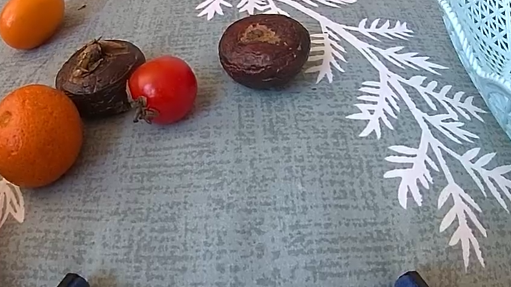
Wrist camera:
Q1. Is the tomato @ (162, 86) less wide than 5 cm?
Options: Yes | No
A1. Yes

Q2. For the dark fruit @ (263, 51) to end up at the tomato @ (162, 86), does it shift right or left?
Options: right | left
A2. left

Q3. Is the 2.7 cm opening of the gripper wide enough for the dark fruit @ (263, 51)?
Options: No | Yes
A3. No

